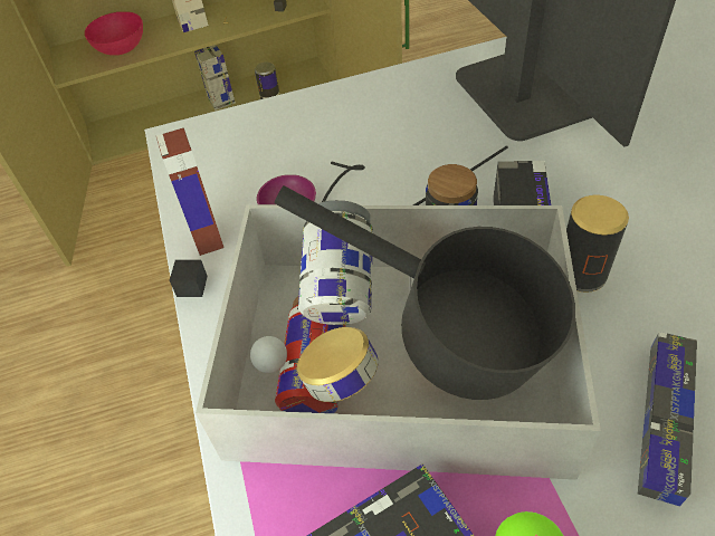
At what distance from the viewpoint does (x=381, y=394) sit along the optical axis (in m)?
0.809

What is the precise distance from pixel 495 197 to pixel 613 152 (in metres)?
0.229

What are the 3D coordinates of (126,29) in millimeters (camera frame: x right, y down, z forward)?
(-685, -708, 1941)

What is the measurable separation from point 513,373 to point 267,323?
0.358 m

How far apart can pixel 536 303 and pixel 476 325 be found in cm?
7.5

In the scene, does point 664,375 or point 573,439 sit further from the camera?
point 664,375

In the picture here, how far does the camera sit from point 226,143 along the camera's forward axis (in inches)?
44.73

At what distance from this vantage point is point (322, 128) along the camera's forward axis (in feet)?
3.750

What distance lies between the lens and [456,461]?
0.720 m

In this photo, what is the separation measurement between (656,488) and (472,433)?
206 mm

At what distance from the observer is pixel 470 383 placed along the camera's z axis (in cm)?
69.5

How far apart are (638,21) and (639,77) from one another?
0.070 meters

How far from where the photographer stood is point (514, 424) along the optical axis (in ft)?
2.129

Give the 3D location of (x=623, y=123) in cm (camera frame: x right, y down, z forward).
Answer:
(36.9, -20.0, 93.4)

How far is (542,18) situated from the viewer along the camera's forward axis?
102.5 cm

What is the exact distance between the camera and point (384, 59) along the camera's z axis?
5.761ft

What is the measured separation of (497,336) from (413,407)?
0.427 feet

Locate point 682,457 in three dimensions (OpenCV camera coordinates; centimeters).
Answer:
(33.7, 19.7, 70.4)

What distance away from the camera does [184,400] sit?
1.502 metres
